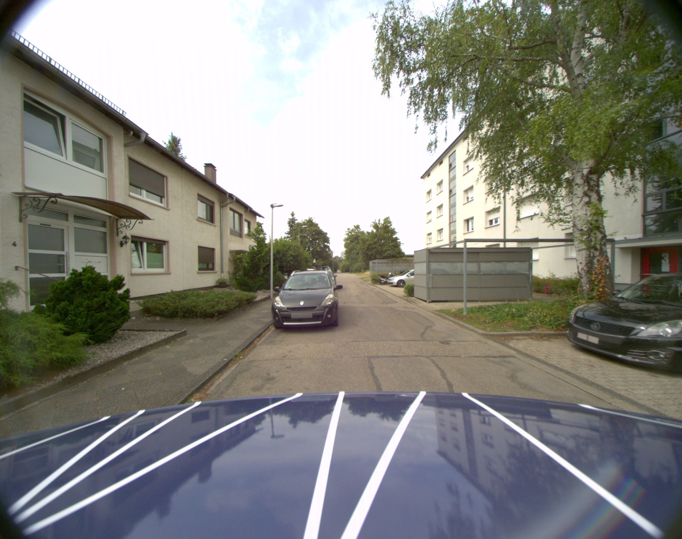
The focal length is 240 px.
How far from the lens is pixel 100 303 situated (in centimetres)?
394

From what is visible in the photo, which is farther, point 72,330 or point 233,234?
point 233,234

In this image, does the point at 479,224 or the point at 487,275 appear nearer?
the point at 487,275

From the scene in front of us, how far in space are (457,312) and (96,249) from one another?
11.7 meters

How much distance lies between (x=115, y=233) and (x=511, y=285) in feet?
46.7

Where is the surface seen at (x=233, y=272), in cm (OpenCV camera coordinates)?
(-689, 1, 1511)

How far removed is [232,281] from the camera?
15.2 m

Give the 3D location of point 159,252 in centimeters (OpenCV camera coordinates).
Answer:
(-789, -85, 1034)

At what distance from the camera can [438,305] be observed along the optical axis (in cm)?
1019

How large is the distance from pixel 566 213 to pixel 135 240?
13.6 m

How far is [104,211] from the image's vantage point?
6.79 m

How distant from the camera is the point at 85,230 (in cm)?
644

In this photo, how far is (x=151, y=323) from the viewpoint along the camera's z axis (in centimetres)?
632

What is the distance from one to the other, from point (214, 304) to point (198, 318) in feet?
3.25

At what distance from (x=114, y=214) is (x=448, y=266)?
1139cm

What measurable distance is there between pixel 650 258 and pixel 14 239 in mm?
20012

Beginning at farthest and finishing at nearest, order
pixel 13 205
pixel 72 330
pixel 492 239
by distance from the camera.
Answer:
pixel 492 239, pixel 13 205, pixel 72 330

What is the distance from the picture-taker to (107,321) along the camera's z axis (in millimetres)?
3975

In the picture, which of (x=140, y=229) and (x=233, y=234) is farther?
(x=233, y=234)

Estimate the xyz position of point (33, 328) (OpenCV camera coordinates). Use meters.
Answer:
(-4.14, 0.75, 3.21)

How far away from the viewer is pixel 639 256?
9779 millimetres

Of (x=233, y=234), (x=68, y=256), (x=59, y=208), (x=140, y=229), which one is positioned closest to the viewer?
(x=59, y=208)

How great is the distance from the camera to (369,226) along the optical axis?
31.2 meters
